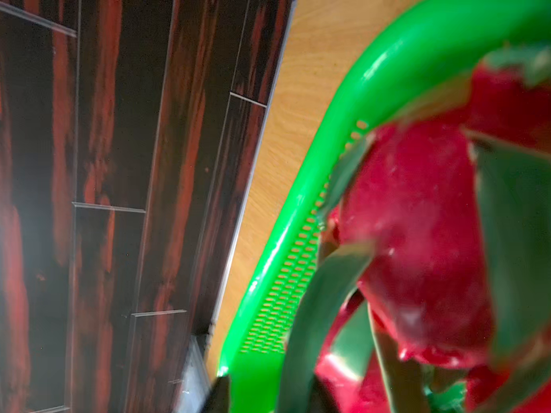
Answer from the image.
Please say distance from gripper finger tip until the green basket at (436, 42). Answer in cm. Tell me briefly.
Around 16.9 centimetres, I'd say.
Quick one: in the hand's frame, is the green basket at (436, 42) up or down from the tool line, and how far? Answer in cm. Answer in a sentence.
Shift 10.9 centimetres up.
